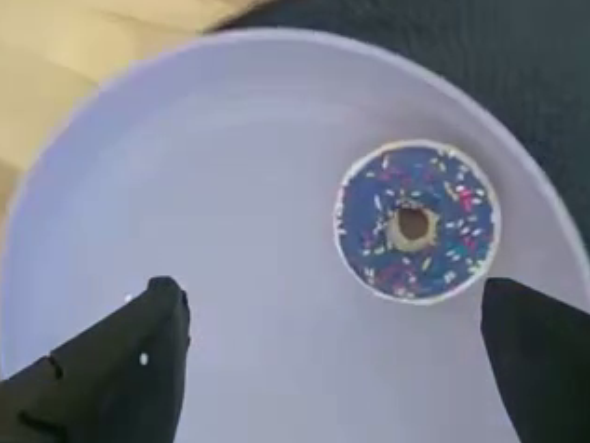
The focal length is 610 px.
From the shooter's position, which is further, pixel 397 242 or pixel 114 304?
pixel 114 304

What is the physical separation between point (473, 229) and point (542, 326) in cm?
8.8

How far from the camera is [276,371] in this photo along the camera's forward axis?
209mm

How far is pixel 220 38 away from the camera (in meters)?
0.175

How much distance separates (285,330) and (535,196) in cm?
9.0

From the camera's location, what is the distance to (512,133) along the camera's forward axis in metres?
0.184

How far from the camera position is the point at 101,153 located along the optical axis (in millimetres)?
199

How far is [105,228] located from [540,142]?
14.6 cm

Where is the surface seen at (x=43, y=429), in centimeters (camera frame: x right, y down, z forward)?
(-2.4, 2.0, 5.8)

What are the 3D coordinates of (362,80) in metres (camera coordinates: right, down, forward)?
(0.019, -0.041, 0.176)

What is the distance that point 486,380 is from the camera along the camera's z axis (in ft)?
0.617

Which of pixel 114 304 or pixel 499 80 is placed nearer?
pixel 499 80

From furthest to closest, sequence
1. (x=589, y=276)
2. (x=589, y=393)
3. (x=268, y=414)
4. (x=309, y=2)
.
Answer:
(x=268, y=414) > (x=309, y=2) > (x=589, y=276) > (x=589, y=393)

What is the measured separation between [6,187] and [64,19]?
0.069 metres

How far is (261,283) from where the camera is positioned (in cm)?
20.5

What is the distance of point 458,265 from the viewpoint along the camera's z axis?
6.89 inches

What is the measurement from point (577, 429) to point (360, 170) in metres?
0.109

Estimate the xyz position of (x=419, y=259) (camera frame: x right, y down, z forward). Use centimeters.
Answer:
(3.6, 1.1, 17.7)

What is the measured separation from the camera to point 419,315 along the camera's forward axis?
193 mm

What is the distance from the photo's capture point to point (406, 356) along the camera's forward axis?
7.74 inches

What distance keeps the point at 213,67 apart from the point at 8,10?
97 millimetres

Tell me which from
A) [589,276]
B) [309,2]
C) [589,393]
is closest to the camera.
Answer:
[589,393]

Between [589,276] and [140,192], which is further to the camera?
[140,192]
